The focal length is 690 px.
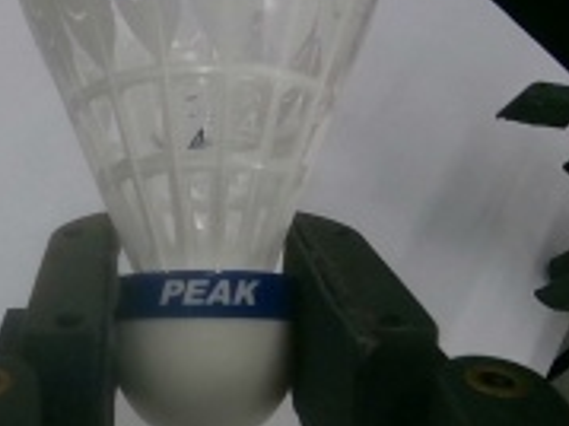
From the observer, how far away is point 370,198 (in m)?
0.42

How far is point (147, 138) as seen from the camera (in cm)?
7.7

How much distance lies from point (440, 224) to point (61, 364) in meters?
0.38

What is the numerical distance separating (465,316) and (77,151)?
0.24 metres

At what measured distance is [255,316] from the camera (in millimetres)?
83

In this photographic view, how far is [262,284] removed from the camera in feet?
0.27

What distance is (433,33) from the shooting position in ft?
1.64

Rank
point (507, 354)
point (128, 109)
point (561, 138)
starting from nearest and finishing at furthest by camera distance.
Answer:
1. point (128, 109)
2. point (507, 354)
3. point (561, 138)

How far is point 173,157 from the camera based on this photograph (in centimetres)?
7.8

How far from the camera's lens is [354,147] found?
1.394 feet

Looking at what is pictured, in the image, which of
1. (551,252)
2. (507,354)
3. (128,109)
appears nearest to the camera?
(128,109)

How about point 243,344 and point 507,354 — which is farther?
point 507,354

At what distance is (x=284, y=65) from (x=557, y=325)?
0.41 metres

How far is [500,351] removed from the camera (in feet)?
1.38

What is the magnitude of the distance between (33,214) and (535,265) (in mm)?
308

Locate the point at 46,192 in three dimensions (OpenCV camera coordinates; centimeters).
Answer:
(-11.3, -1.0, 31.5)

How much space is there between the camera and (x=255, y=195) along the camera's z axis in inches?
3.16

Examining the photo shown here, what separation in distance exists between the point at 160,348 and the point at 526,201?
1.413 ft

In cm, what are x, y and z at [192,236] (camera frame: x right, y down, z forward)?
(-1.1, 0.3, 8.0)

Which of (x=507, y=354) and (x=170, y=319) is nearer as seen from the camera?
(x=170, y=319)

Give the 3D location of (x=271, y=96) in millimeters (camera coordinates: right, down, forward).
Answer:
(-2, -13, 78)

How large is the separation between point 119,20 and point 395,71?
407 millimetres
